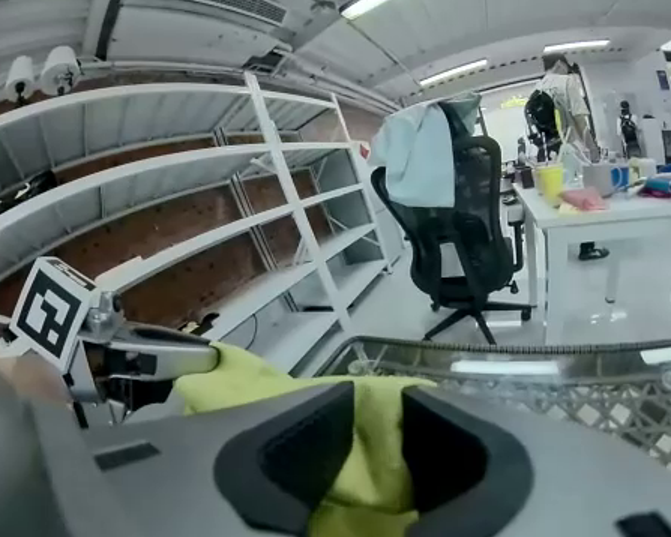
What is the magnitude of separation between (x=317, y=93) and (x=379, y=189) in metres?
2.763

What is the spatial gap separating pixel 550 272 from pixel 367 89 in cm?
394.7

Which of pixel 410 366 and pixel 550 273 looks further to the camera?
pixel 550 273

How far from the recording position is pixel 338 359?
43.5 centimetres

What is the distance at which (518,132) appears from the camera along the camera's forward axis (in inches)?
136.14

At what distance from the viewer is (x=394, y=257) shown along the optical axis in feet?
8.646

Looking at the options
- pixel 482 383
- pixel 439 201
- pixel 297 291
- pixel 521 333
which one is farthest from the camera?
pixel 297 291

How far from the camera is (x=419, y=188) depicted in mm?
677

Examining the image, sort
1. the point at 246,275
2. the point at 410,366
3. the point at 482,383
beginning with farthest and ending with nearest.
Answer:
1. the point at 246,275
2. the point at 410,366
3. the point at 482,383

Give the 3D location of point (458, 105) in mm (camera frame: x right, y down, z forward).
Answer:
(392, -564, 605)

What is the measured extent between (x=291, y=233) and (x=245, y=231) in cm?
49.7

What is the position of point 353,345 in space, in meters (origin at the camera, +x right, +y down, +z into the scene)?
(0.034, 0.159, 0.452)

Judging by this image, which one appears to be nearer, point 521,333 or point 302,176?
point 521,333

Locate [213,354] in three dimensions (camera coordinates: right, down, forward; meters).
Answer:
(-0.125, 0.085, 0.214)

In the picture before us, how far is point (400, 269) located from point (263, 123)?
6.259 feet

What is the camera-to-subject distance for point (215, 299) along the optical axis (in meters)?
1.668

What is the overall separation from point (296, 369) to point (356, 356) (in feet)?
3.984

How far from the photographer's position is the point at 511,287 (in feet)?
3.021

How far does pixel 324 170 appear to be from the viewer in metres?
2.412

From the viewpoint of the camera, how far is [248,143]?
1.923 metres

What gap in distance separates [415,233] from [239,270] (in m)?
1.449

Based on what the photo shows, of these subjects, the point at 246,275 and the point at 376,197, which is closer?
the point at 246,275

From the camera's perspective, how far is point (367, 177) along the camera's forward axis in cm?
231.9
